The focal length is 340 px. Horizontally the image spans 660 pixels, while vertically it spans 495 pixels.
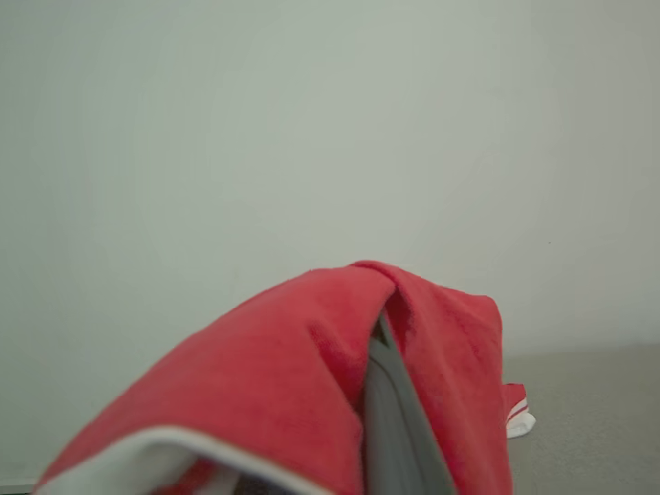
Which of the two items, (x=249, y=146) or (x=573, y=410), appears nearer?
(x=573, y=410)

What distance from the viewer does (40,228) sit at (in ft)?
1.940

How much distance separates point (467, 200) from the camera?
0.667 metres

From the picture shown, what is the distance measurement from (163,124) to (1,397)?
597 mm

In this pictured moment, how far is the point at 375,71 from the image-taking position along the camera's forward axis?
2.017ft

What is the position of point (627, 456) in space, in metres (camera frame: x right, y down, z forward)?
(0.326, 0.229, 0.315)

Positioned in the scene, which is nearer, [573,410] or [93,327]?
[573,410]

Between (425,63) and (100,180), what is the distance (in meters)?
0.607

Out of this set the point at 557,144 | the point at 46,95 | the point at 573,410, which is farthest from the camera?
the point at 557,144

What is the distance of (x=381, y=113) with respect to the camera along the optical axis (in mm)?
627

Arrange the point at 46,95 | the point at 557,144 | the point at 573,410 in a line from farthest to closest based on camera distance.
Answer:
the point at 557,144
the point at 46,95
the point at 573,410

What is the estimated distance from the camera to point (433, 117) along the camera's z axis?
2.091ft

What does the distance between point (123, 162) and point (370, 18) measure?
491 mm

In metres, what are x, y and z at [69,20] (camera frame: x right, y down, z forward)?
(-0.409, -0.356, 0.554)

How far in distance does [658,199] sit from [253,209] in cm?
90.8

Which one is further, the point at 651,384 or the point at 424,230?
the point at 424,230

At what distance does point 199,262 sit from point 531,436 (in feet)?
1.923

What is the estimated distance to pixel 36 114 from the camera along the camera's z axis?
56.8 cm

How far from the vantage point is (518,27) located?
628 mm

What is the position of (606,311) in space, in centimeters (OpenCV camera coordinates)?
(66.9, 15.4, 74.1)

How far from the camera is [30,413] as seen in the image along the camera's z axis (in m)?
0.629

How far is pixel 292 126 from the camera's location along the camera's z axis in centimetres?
61.5

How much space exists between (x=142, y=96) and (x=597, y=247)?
37.68 inches
